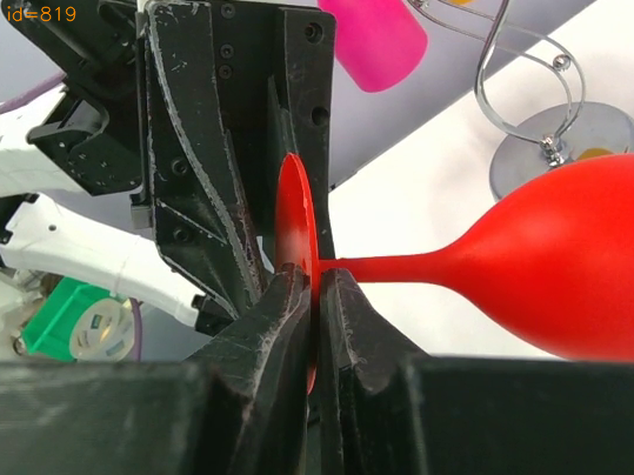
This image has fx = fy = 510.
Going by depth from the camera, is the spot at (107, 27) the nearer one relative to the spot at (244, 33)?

no

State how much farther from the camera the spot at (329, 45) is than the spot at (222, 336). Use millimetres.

~101 mm

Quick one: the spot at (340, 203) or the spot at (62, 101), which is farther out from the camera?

the spot at (340, 203)

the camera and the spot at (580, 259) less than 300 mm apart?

yes

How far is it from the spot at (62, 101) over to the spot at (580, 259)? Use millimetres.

~304 mm

